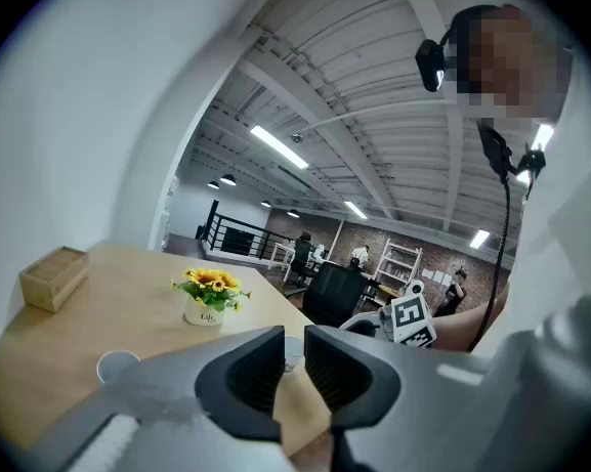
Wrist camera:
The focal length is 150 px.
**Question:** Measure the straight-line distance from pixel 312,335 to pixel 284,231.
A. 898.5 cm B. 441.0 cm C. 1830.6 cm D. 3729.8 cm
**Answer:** B

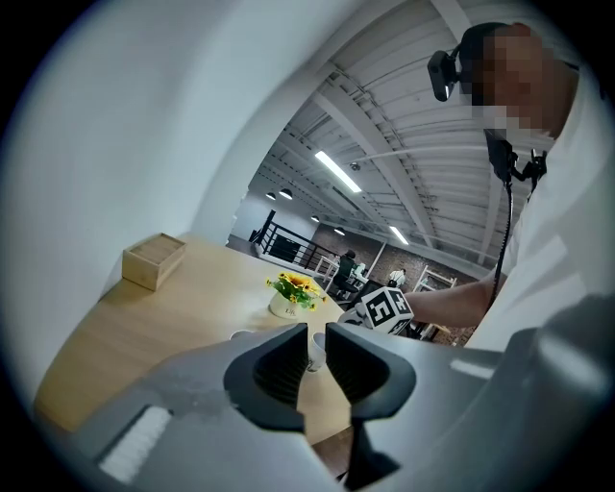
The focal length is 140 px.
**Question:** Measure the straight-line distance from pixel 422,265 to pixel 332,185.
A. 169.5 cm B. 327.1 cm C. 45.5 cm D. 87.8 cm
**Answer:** B

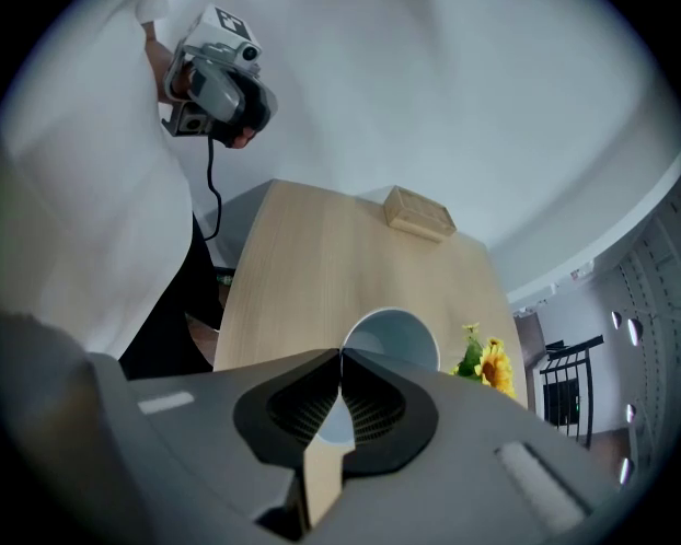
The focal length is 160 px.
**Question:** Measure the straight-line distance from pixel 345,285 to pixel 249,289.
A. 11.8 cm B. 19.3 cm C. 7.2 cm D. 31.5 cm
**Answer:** B

